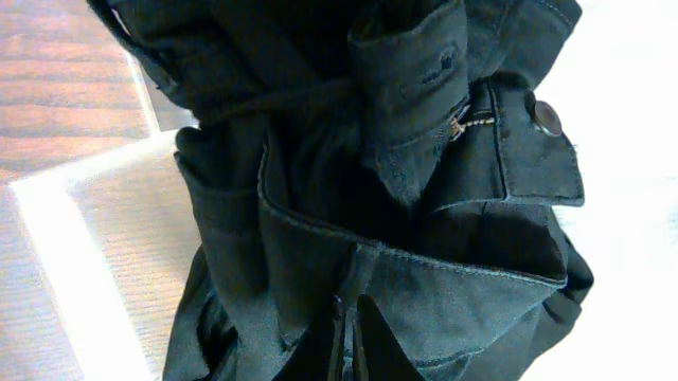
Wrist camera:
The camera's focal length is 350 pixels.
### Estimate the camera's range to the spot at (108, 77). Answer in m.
Roughly 0.179 m.

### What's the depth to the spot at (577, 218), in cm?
Roughly 23.0 cm.

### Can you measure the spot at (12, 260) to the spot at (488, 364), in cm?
Roughly 26.2 cm.

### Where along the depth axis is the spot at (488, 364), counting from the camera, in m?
Roughly 0.165 m.

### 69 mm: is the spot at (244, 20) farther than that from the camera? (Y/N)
Y.

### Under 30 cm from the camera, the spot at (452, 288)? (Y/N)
Y.

